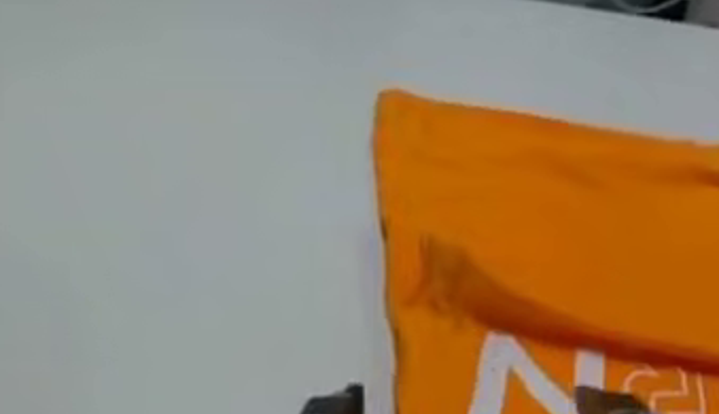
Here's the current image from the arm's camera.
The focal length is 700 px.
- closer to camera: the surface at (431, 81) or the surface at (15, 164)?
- The surface at (15, 164)
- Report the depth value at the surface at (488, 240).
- About 377 mm
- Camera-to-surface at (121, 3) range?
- About 565 mm
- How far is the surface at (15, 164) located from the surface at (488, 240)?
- About 255 mm
